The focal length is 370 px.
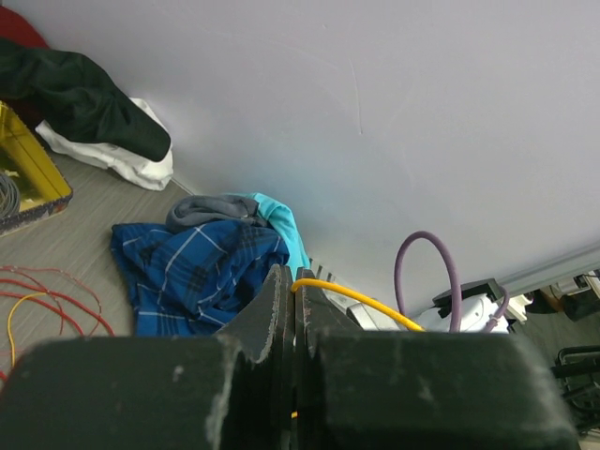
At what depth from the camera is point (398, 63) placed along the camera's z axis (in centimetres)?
51.2

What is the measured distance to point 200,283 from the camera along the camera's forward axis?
1.763 ft

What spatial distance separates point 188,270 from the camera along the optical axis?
534mm

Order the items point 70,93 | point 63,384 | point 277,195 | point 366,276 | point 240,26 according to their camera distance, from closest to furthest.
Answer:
1. point 63,384
2. point 70,93
3. point 240,26
4. point 277,195
5. point 366,276

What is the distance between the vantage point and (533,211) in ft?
1.996

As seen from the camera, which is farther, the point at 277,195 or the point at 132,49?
the point at 277,195

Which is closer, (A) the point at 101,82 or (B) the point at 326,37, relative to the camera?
(B) the point at 326,37

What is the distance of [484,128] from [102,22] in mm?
620

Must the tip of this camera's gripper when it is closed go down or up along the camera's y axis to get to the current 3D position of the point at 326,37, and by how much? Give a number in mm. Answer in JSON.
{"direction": "up", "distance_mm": 284}

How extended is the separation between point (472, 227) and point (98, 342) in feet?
2.330

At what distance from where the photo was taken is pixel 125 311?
1.767ft

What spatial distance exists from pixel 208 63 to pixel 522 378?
0.640 metres

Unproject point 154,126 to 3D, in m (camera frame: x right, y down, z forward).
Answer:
(-0.234, -0.161, 0.584)

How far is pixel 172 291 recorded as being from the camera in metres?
0.522

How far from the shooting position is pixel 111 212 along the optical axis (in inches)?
23.39

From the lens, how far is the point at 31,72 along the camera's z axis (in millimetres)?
465

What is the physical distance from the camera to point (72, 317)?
1.615ft

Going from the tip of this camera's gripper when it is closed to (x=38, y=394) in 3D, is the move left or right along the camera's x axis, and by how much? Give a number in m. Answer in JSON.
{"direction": "left", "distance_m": 0.019}

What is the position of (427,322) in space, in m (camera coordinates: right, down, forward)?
(0.192, 0.145, 0.555)

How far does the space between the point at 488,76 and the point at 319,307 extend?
52.0 cm

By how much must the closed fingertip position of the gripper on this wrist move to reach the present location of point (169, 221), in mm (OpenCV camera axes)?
(-194, -26, 402)

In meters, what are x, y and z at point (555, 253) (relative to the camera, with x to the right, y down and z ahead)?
(0.456, 0.048, 0.653)

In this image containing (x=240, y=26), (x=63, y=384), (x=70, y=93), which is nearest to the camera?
(x=63, y=384)

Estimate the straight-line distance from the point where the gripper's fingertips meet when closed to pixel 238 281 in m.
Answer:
0.445

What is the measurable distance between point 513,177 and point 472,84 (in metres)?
0.171

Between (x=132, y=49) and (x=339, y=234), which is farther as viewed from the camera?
(x=339, y=234)

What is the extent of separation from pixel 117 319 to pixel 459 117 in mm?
578
